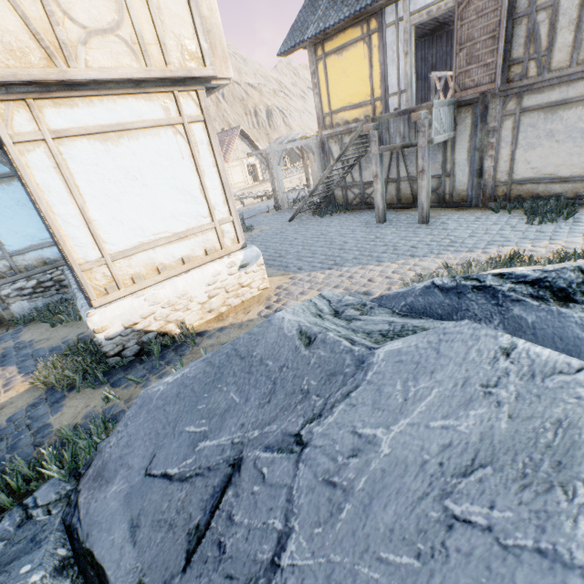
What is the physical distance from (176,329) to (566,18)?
10.6 meters

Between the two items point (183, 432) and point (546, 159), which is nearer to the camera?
point (183, 432)

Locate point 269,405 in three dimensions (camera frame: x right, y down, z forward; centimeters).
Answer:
(-15, 74, 191)

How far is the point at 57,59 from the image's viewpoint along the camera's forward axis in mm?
3695

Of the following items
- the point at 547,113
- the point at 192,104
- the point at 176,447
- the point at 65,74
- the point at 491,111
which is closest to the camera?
the point at 176,447

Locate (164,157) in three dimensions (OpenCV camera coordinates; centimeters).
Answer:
(-215, -227, 493)

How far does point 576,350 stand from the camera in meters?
1.76

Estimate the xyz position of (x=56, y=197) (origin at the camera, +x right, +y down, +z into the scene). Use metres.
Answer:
(-3.34, -1.34, 4.14)

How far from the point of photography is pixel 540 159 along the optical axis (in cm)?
765

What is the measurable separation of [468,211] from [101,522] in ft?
34.2

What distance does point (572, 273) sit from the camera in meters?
1.92

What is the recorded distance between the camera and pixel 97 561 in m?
2.01

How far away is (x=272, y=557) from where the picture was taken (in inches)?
58.1

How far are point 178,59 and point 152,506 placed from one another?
5794 mm

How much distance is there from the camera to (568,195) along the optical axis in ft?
24.9

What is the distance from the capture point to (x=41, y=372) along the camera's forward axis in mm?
4938

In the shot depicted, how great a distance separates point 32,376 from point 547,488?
22.7 ft

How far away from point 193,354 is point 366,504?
3.94 meters

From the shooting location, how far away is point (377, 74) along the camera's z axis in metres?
9.38

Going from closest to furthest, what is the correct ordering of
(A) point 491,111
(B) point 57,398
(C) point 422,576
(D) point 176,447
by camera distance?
(C) point 422,576, (D) point 176,447, (B) point 57,398, (A) point 491,111

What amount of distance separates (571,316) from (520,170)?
8.41 meters

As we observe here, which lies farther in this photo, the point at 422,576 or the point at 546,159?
the point at 546,159

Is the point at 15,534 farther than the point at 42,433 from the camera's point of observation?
No
